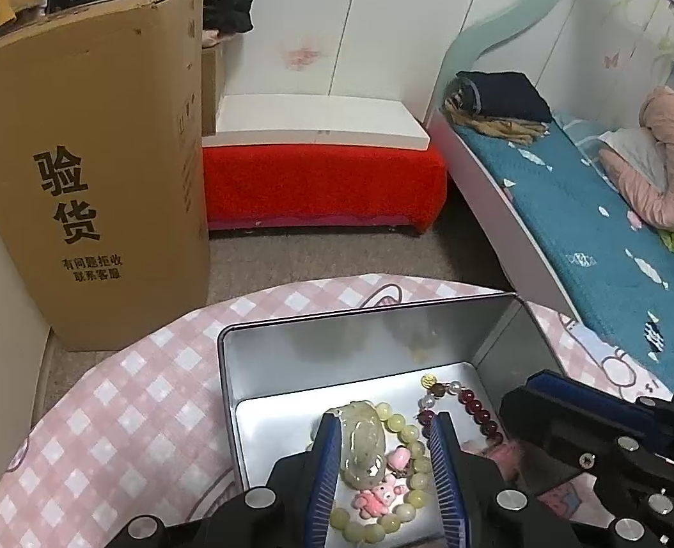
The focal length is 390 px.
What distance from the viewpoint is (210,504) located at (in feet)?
0.520

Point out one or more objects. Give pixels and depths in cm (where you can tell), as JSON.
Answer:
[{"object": "red bench", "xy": [322, 186], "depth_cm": 118.1}, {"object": "blue cover", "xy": [644, 261], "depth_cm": 88.2}, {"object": "tall cardboard box", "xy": [86, 186], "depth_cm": 62.6}, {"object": "jade pendant", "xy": [360, 442], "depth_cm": 17.7}, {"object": "open silver tin", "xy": [322, 346], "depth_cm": 17.4}, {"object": "pale green bead bracelet", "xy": [420, 477]}]

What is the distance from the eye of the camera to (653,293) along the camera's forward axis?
791 millimetres

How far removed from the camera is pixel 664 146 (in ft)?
3.231

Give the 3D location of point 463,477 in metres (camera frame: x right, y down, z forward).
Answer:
(0.029, 0.047, 0.080)

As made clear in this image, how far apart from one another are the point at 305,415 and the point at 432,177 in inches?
45.05

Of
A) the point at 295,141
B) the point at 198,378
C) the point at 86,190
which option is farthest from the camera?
the point at 295,141

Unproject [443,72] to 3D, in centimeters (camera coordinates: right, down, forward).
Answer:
(35.9, -74.8, 128.0)

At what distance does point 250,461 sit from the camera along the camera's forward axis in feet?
0.573

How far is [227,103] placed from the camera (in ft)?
3.886

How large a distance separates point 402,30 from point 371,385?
1.330 meters

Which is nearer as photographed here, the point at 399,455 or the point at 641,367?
the point at 399,455

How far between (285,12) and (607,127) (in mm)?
1453

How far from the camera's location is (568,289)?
761mm

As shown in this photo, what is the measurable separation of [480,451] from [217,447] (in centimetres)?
14.0

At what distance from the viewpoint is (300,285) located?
0.846ft

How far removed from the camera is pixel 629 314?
71.4 centimetres
